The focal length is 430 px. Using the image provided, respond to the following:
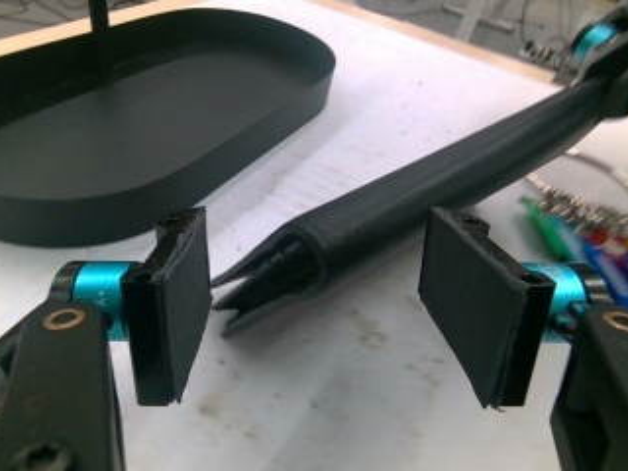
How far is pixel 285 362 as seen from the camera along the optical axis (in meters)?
0.17

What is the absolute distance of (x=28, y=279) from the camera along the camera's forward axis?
0.569 ft

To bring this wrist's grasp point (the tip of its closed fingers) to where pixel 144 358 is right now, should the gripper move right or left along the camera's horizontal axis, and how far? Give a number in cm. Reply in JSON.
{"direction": "left", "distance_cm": 3.2}

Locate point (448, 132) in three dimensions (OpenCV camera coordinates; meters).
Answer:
(0.106, -0.082, 0.347)

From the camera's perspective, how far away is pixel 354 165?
286 millimetres

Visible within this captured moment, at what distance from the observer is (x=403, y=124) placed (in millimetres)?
342

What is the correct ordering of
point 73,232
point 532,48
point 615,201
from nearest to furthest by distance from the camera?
point 73,232
point 615,201
point 532,48

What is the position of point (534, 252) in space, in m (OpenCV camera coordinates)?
(0.127, 0.010, 0.257)

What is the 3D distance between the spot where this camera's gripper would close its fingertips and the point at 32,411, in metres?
0.07

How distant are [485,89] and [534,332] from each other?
1.334ft

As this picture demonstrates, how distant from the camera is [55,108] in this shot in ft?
0.87

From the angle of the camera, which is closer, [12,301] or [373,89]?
[12,301]

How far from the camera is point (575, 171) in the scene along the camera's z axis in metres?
0.34

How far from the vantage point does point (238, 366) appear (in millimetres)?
167

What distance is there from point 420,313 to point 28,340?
17.4 centimetres

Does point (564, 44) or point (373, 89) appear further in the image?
point (564, 44)

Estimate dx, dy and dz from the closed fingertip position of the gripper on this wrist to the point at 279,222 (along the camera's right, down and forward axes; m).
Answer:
(-0.019, -0.014, 0.118)

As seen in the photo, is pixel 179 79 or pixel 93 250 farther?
pixel 179 79

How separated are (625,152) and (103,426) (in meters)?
0.45

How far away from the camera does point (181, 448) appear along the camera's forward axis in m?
0.14

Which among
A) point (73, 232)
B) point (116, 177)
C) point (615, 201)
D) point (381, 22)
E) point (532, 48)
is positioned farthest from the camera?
point (532, 48)

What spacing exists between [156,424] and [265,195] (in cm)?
13.8

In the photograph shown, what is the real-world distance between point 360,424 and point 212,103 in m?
0.24

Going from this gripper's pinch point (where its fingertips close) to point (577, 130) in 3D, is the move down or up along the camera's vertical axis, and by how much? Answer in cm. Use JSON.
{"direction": "up", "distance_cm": 5.1}

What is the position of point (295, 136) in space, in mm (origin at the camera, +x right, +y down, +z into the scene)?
(-14, -69, 298)

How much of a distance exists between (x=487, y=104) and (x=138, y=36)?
307 millimetres

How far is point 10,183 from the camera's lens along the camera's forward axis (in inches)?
8.31
